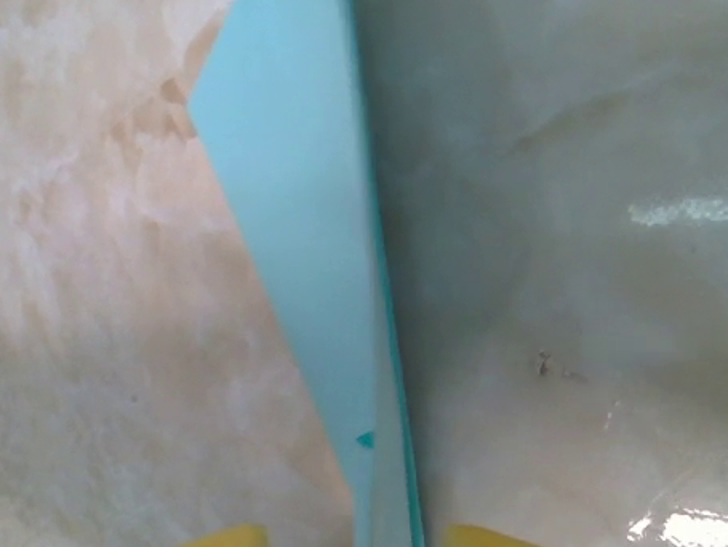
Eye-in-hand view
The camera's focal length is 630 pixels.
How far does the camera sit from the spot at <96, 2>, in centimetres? 21.9 centimetres
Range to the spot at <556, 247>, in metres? 0.123 metres
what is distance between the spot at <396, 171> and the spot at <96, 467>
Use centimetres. 21.8 centimetres
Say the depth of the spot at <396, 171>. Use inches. 5.7 inches
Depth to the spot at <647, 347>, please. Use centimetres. 11.4 centimetres
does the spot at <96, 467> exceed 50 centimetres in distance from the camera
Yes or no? no
